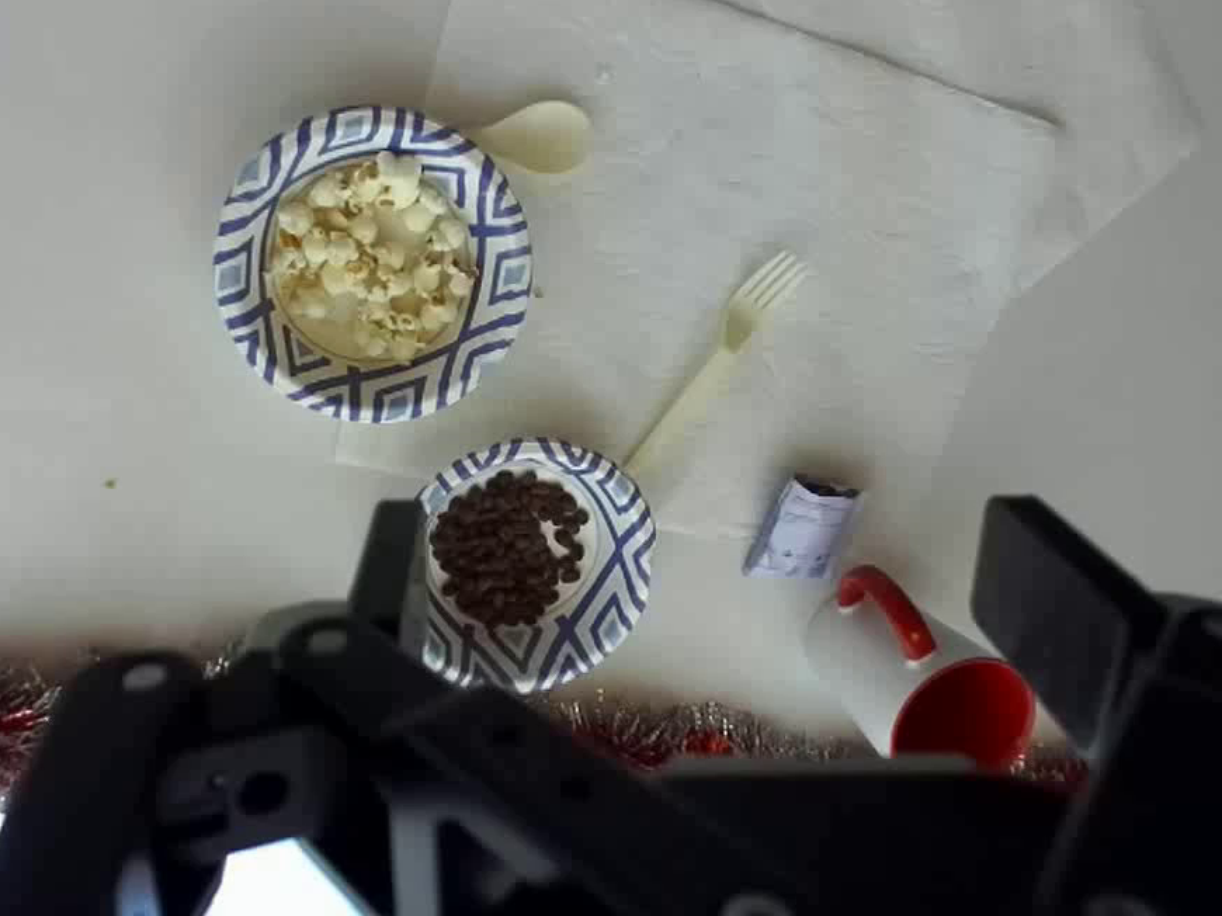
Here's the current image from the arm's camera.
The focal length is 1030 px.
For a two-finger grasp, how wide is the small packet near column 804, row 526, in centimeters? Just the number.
5.0

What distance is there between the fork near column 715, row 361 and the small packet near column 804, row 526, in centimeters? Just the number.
11.4

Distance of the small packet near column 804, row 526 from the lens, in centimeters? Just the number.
60.5

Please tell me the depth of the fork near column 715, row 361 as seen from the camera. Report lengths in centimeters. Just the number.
57.8

